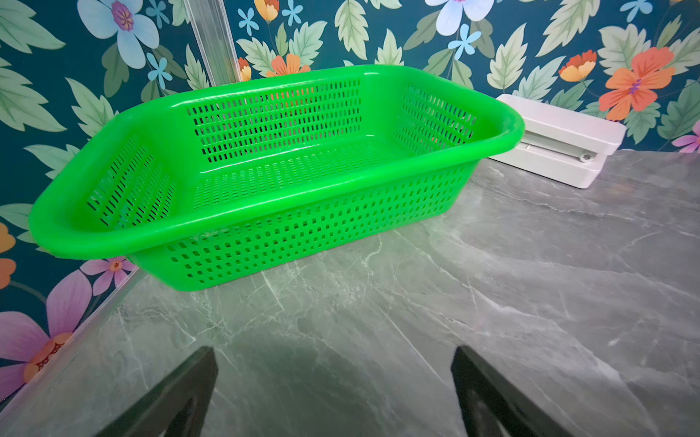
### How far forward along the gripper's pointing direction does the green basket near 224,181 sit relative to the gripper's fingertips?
272 mm

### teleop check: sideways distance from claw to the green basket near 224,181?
162 mm to the left

